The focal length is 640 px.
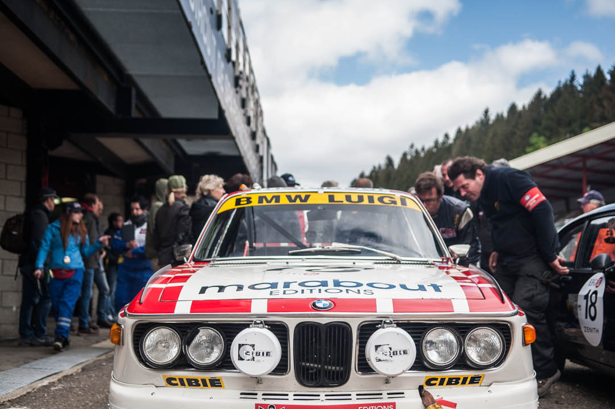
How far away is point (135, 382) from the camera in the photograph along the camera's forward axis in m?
2.77

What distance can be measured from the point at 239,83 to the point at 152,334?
365 inches

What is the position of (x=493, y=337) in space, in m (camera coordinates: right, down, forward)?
(0.83, 0.59, 2.80)

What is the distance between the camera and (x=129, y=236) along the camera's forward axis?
7.92 metres

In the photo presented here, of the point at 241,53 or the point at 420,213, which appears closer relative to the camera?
the point at 420,213

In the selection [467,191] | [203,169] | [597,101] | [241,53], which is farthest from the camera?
[597,101]

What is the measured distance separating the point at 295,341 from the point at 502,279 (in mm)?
2563

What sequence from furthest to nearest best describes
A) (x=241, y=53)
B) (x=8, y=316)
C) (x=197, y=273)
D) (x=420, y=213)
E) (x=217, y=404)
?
(x=241, y=53) > (x=8, y=316) > (x=420, y=213) > (x=197, y=273) > (x=217, y=404)

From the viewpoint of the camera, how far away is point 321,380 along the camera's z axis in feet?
8.80

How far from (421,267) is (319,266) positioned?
578 mm

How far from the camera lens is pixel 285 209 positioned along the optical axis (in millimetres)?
4154

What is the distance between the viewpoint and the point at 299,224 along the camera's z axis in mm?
4059

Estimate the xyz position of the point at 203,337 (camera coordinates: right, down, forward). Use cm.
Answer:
(-45, 58, 276)

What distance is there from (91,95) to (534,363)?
20.7 ft

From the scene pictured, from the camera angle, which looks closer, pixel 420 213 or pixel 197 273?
pixel 197 273

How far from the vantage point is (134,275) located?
7494mm

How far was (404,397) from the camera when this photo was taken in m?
2.64

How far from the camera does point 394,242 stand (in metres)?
3.88

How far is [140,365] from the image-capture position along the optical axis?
2778mm

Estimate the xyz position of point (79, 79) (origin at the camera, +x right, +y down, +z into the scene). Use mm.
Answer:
(-2703, -1479, 7697)

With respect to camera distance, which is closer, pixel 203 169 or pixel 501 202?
pixel 501 202

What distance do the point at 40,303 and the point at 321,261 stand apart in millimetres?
4716

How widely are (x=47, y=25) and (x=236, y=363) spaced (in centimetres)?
522
